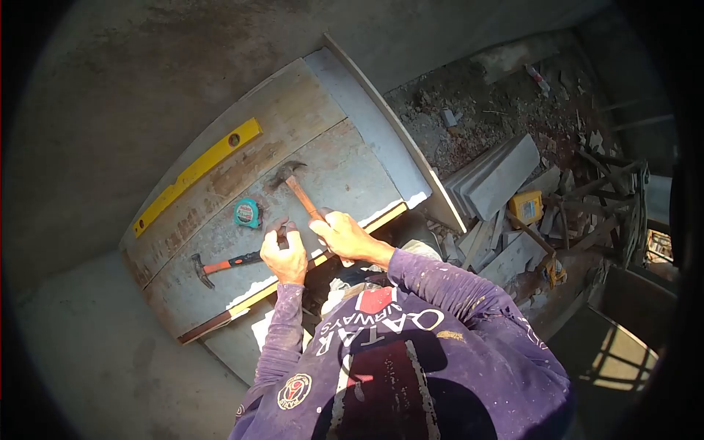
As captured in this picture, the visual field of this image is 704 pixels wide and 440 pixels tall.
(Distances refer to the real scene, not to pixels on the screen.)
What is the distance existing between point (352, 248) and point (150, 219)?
633 mm

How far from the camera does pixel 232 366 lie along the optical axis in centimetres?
70.8

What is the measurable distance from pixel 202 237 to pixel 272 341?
35.1 cm

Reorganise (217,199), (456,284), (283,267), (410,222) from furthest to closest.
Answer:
(410,222)
(217,199)
(283,267)
(456,284)

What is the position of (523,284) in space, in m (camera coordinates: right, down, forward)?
(1.553, 0.597, 1.416)

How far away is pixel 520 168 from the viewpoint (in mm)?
938

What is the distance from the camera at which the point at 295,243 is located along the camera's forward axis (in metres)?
0.419

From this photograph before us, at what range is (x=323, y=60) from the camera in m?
0.465

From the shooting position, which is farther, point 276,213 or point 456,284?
point 276,213

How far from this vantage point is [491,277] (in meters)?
1.209

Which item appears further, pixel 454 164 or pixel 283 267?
pixel 454 164

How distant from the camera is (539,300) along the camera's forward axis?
1314 mm

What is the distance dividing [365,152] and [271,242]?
280 millimetres

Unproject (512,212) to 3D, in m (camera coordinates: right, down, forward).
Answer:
(1.140, -0.023, 1.210)

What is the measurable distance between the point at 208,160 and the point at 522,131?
1894 millimetres

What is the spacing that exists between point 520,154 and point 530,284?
1.267 m

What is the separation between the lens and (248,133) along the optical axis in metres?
0.473

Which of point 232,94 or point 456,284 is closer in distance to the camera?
point 456,284

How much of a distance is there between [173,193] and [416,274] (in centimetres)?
63.8

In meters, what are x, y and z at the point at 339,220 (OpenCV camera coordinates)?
(-0.009, 0.008, 0.417)

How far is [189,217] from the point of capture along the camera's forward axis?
523 mm

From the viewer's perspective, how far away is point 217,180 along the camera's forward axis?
50.7 centimetres

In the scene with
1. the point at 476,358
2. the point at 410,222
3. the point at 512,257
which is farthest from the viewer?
the point at 512,257
